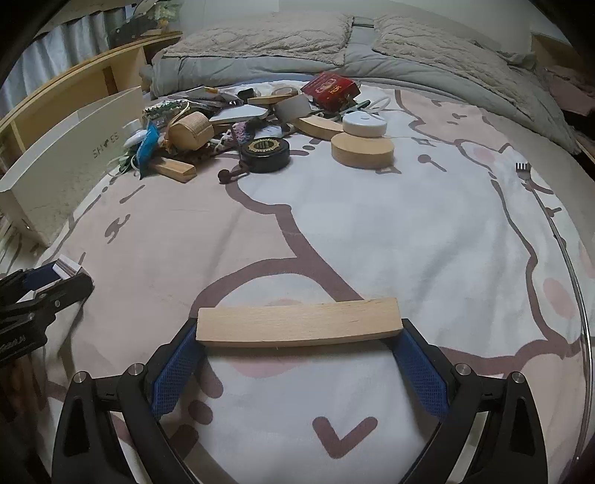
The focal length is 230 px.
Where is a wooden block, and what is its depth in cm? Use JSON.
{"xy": [302, 325], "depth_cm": 9.8}
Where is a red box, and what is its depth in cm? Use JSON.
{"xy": [331, 89], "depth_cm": 25.8}
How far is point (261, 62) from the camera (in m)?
0.55
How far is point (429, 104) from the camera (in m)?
0.34
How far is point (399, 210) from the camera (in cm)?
16.1
